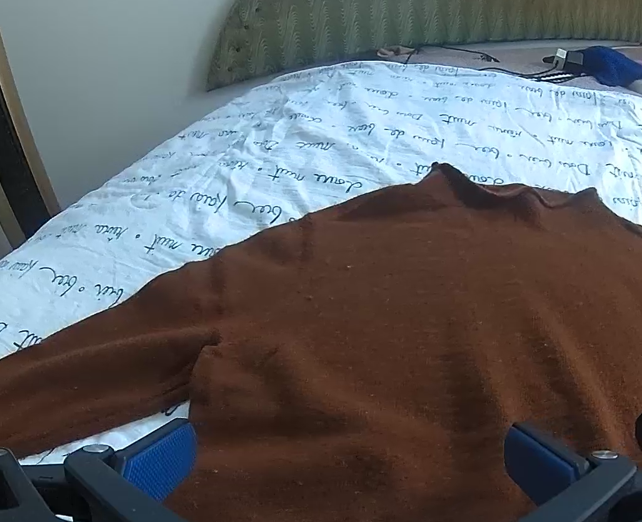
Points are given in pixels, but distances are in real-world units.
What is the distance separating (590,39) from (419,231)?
4.856 ft

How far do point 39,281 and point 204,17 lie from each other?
801mm

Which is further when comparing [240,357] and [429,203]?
[429,203]

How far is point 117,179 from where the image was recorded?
55.9 centimetres

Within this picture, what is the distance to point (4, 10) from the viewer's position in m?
0.720

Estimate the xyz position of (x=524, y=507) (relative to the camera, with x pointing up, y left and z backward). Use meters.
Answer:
(-0.110, -0.092, -0.176)

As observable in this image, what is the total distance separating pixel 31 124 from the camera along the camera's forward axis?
877mm

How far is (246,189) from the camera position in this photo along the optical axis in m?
0.435

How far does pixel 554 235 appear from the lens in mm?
348

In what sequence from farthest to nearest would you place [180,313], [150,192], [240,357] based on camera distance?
[150,192]
[180,313]
[240,357]

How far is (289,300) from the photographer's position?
30.8 cm

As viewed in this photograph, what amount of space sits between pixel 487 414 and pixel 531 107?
49.2cm

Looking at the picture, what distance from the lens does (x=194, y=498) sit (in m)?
0.197

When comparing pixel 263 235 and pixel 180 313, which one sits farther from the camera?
pixel 263 235

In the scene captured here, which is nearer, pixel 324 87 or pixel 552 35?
pixel 324 87

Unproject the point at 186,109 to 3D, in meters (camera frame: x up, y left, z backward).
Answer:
(0.360, 0.316, -1.029)

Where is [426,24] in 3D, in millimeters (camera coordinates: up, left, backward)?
(626, -262, -1088)

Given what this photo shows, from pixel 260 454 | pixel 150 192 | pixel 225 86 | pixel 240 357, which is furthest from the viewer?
pixel 225 86

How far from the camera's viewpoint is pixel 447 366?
24.7 centimetres

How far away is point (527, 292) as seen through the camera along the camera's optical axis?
0.292m

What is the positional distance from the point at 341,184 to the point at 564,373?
265 mm

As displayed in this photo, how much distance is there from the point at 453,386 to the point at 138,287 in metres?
0.243

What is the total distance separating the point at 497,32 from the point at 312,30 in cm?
56.4
